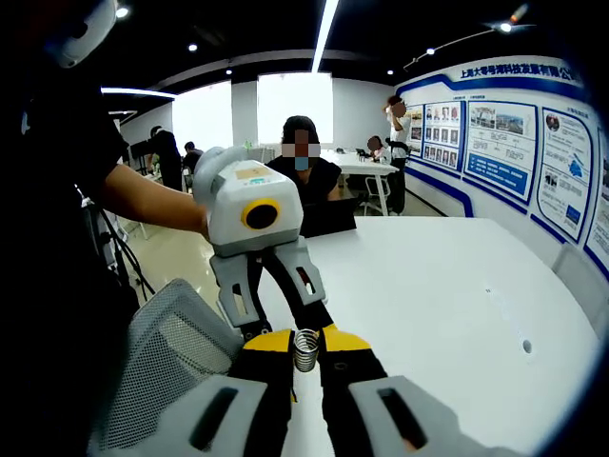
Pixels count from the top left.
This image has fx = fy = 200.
**Question:** Which one is closer to the lens, the point at (x=422, y=85) or the point at (x=376, y=90), in this image?
a: the point at (x=376, y=90)
b: the point at (x=422, y=85)
**Answer:** b

**Question:** How distant is the point at (x=315, y=407) from the point at (x=253, y=349)?
a: 0.23 m
b: 0.11 m
c: 0.49 m
**Answer:** a

**Question:** Depth reading at the point at (x=333, y=189)?
a: 2.07 m
b: 1.03 m
**Answer:** b

